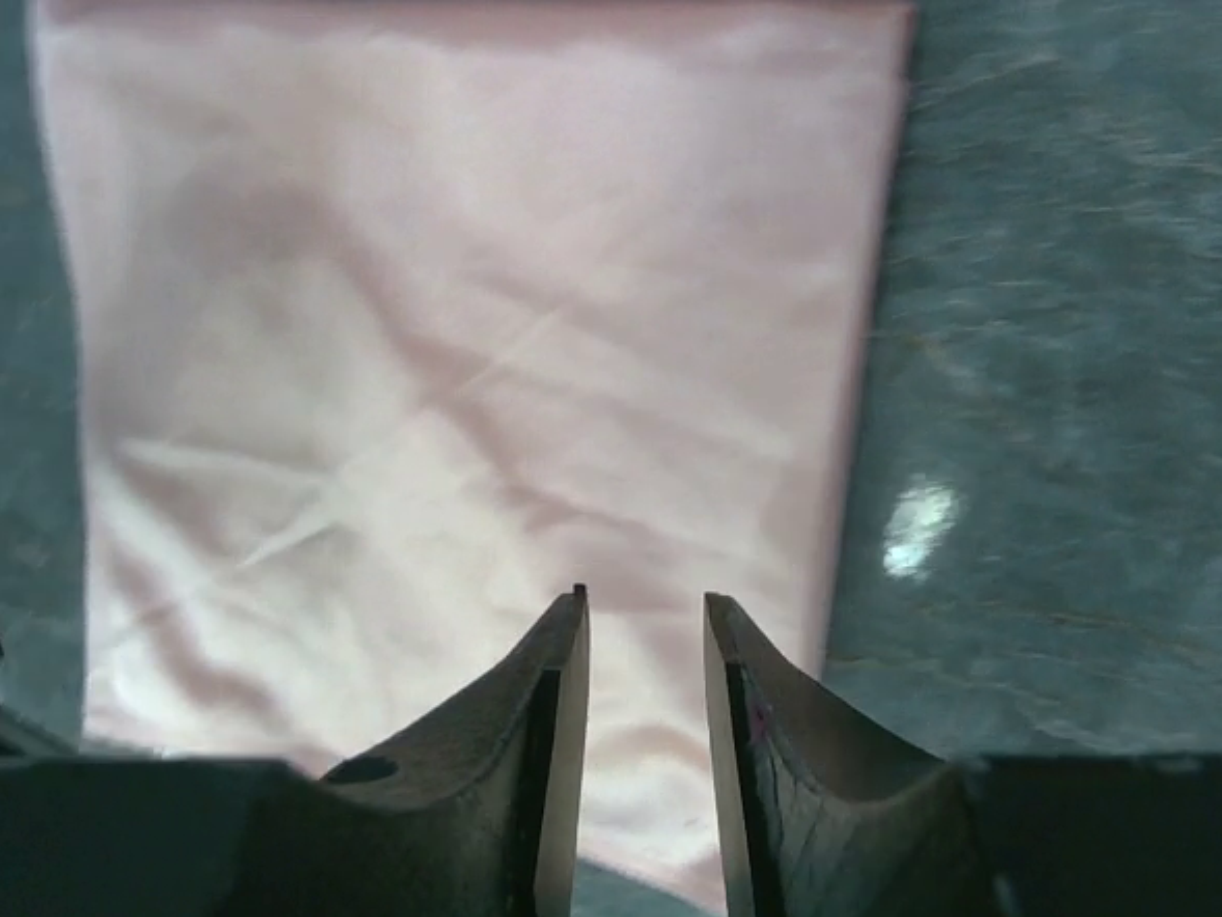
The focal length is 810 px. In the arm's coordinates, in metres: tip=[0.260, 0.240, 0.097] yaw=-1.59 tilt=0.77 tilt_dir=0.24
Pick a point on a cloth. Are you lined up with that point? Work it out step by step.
Cloth: at (478, 299)
Going straight down, the gripper lands at: (718, 535)
Offset right in the picture ≈ -0.070 m
Offset up in the picture ≈ 0.068 m
Picture right, in the arm's axes = (cos(yaw), sin(yaw)) = (cos(-1.59), sin(-1.59)) = (-0.019, -1.000)
Picture up, in the arm's axes = (-sin(yaw), cos(yaw)) = (1.000, -0.019)
Move = offset right × picture right + offset up × picture up = -0.070 × (-0.019, -1.000) + 0.068 × (1.000, -0.019) = (0.069, 0.069) m
Goal = tip + move = (0.260, 0.240) + (0.069, 0.069) = (0.329, 0.309) m
Length of the move = √(0.069² + 0.069²) = 0.098 m
Lined up (within 0.02 m)? 0.098 ≥ 0.02, so no
